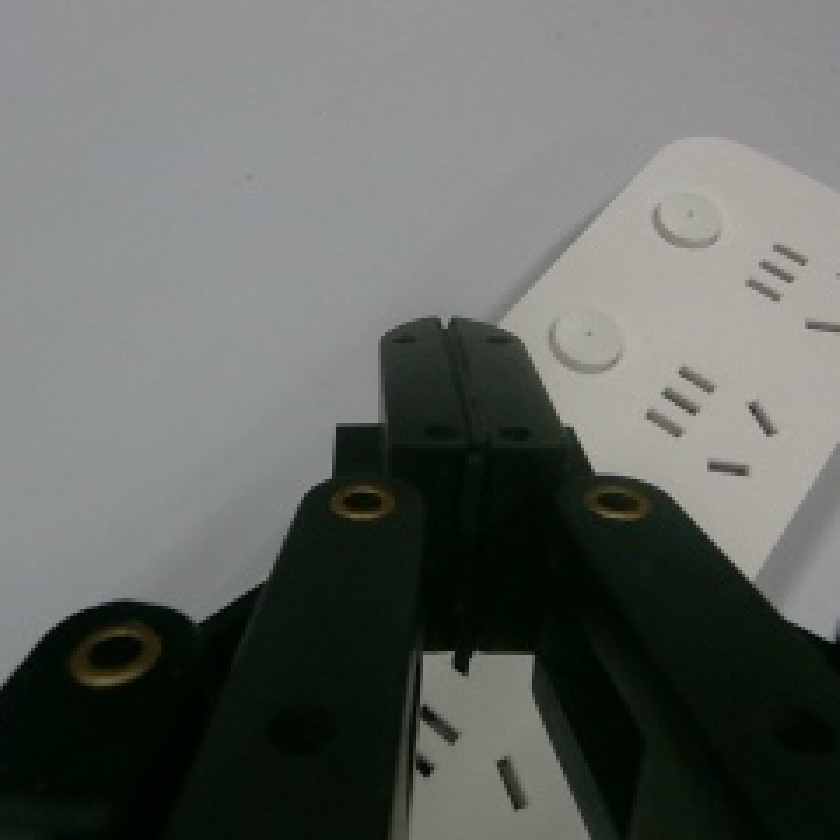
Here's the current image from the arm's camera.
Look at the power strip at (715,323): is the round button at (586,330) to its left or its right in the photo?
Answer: Left
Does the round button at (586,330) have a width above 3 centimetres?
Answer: No
